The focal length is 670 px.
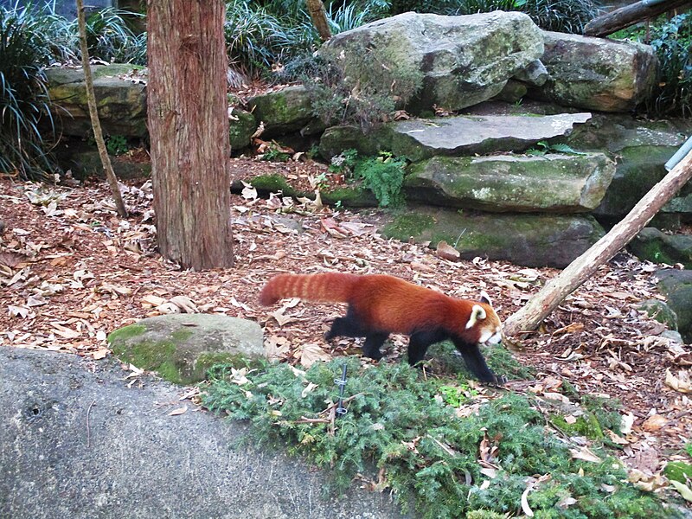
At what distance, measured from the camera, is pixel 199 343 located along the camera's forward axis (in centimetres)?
413

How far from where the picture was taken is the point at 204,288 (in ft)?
17.1

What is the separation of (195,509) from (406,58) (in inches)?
248

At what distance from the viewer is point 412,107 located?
853 cm

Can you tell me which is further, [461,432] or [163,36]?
[163,36]

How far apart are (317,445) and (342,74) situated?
5.76 metres

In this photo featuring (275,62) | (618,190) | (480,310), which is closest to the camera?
(480,310)

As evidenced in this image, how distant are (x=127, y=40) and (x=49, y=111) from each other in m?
2.15

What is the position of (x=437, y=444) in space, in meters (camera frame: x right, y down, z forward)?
(0.47, 0.96, 3.47)

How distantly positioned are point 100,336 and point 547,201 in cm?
473

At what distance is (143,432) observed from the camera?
3592 millimetres

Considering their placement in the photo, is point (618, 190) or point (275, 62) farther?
point (275, 62)

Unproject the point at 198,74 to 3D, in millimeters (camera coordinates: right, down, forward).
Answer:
(-1159, -1452, 5277)

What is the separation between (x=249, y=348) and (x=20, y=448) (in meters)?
1.37

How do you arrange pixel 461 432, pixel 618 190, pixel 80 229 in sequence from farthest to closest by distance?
pixel 618 190 > pixel 80 229 > pixel 461 432

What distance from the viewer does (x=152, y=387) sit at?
3908 millimetres

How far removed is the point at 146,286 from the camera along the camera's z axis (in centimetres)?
515

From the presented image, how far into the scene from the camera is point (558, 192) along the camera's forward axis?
7.04 m

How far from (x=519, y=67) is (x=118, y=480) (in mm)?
7288

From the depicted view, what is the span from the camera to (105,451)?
11.6 feet

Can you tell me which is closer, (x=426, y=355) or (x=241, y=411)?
(x=241, y=411)

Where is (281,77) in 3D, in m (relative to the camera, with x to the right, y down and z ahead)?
(-0.91, -2.57, 9.46)

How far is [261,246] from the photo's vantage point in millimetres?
6355
